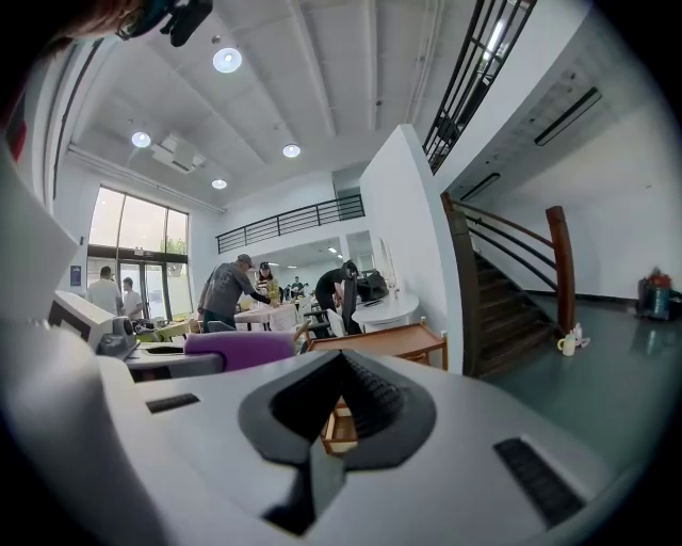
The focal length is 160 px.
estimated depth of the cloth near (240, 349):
15.3 centimetres
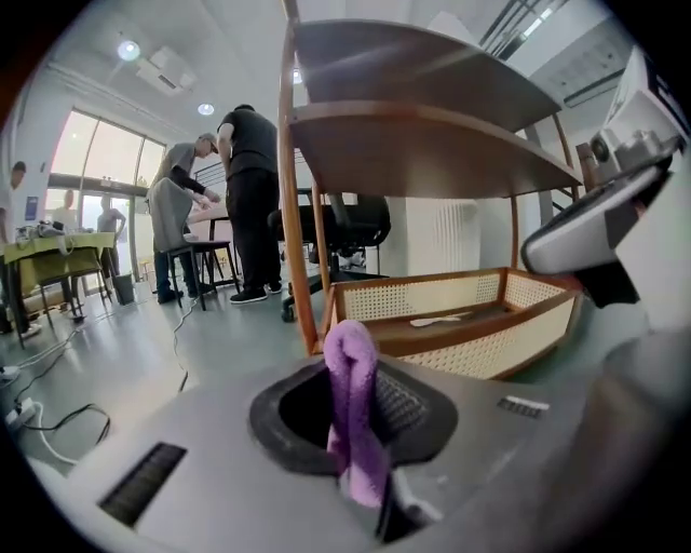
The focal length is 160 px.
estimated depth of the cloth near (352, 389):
7.9 centimetres
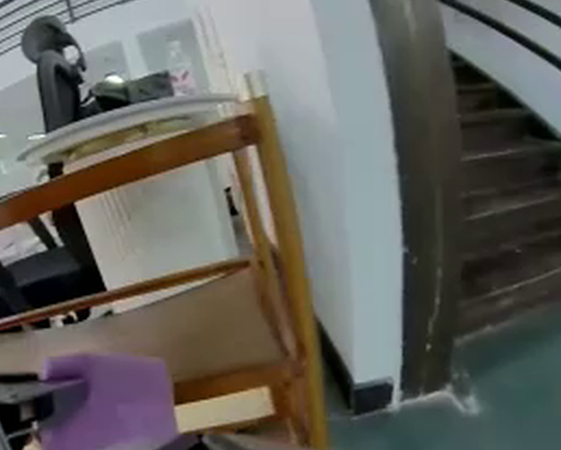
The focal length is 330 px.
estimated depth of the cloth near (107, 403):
23.3 centimetres
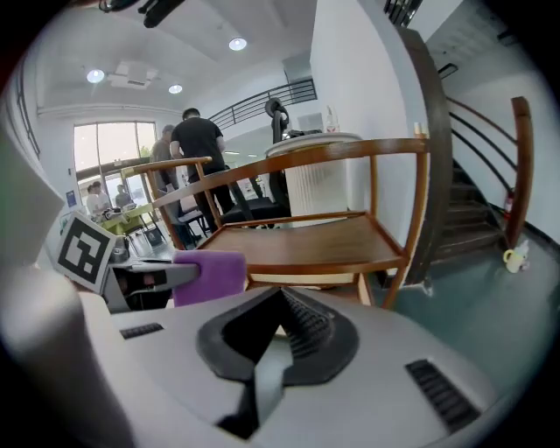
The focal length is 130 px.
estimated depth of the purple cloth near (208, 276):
18.5 centimetres
